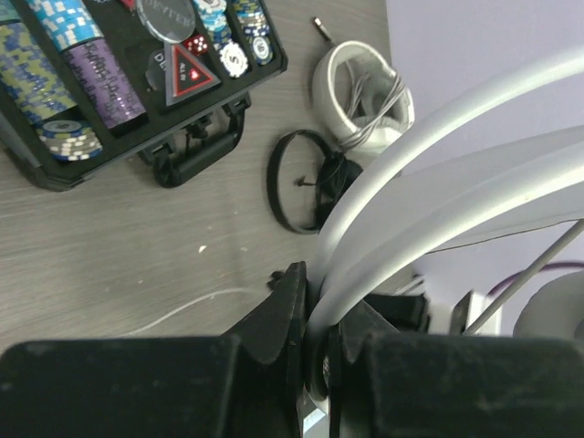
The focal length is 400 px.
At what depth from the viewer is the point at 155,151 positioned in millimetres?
408

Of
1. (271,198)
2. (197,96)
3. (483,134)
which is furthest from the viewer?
(483,134)

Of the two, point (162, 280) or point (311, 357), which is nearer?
point (311, 357)

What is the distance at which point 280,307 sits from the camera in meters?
0.096

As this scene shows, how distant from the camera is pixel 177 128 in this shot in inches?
16.29

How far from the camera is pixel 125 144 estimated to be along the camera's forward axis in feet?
1.241

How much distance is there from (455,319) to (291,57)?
18.43 inches

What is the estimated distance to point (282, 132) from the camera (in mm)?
591

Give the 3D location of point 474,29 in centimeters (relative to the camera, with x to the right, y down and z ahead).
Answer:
(35.0, -36.4, 72.9)

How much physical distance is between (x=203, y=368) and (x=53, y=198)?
1.343ft

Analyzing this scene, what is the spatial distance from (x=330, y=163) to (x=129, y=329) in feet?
1.209

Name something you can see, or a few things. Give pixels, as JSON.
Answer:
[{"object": "headband", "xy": [501, 151]}]

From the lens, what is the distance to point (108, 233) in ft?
1.364

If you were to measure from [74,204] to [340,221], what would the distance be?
36.0cm

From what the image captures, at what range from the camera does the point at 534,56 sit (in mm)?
667

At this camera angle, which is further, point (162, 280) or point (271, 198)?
point (271, 198)

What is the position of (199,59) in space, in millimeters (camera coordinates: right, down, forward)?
(-101, -175, 441)

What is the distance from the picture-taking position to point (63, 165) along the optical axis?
343 millimetres
